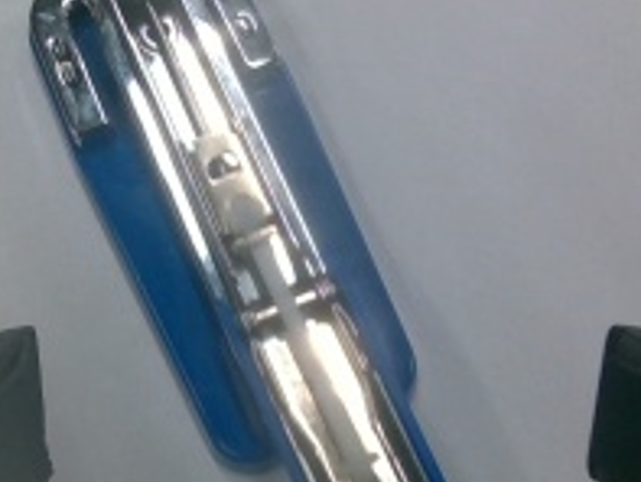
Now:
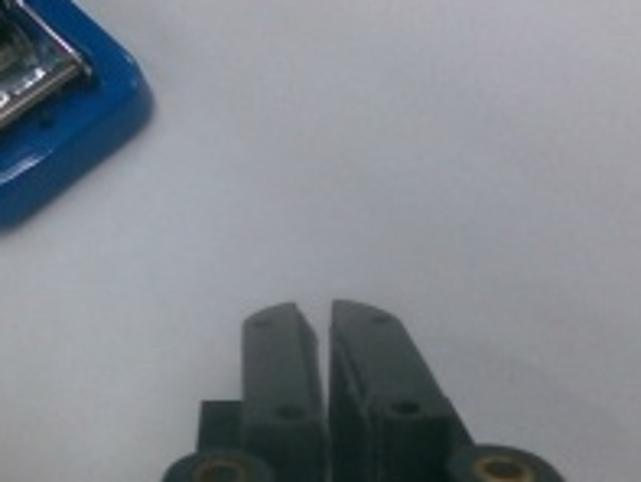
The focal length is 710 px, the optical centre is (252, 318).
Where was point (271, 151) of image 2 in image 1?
out of view
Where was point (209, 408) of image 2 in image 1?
on the gripper
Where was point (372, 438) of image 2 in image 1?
on the gripper
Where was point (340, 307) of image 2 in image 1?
on the gripper
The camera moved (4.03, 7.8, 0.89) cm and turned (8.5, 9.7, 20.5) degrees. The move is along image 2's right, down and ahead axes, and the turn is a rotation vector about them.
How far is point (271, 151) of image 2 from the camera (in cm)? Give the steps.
Match in image 1: out of view, so can't triangulate
Depth by eye ≈ 14.4 cm
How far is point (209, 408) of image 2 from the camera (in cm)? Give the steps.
Match in image 1: it moves with the camera, so can't triangulate
Depth by eye ≈ 8.5 cm
